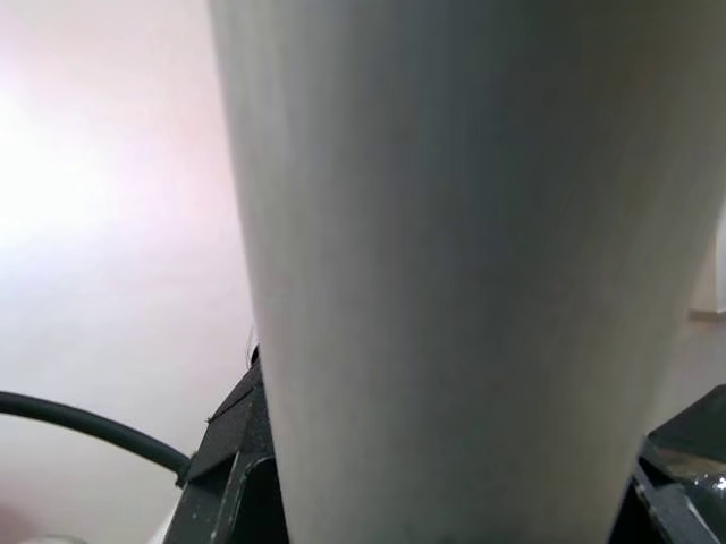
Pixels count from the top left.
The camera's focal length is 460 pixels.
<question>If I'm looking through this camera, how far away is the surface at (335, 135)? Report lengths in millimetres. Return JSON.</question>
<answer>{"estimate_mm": 44}</answer>
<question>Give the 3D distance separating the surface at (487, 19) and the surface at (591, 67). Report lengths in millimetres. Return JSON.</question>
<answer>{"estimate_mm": 10}</answer>
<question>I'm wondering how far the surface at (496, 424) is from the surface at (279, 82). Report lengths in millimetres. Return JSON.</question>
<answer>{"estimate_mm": 43}</answer>
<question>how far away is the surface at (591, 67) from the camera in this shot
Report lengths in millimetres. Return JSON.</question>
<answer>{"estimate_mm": 40}</answer>
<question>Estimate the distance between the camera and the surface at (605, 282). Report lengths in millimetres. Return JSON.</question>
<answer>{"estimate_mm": 47}</answer>
